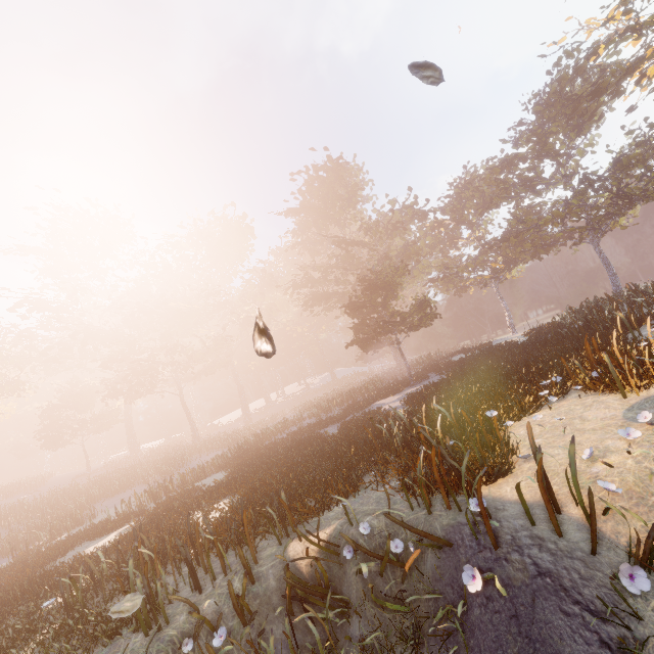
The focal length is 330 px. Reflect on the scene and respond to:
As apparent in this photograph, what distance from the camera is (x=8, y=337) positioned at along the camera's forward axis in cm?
4366

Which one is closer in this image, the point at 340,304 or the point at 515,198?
the point at 515,198

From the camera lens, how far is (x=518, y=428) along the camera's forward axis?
25.0ft

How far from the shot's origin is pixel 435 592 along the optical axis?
4.61 m

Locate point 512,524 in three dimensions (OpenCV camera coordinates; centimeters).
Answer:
(253, 270, 446)

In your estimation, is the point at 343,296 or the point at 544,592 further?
the point at 343,296

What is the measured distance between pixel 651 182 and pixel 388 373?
89.1 feet

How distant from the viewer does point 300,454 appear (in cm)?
1434

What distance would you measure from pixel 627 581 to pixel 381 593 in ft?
10.4

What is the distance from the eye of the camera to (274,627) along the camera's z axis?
544 centimetres

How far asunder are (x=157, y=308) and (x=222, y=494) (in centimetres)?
3478

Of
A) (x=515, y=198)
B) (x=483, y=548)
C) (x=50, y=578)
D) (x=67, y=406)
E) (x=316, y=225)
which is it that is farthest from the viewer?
(x=67, y=406)

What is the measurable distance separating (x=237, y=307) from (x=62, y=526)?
109 ft

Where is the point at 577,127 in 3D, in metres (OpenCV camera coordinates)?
(20.22, -16.10, 26.36)

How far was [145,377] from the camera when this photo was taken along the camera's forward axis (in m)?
42.1

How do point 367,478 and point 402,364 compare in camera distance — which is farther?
point 402,364

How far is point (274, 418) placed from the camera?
162 ft

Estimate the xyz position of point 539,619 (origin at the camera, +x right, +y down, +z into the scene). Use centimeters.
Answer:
(218, 301, 336)

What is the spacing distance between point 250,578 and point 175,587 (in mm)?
2347

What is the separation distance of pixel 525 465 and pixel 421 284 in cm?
3917

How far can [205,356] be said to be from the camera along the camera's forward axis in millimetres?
48219

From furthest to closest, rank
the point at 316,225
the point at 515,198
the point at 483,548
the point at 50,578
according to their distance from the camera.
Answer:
the point at 316,225 > the point at 515,198 > the point at 50,578 > the point at 483,548

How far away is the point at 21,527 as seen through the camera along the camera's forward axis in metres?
27.5
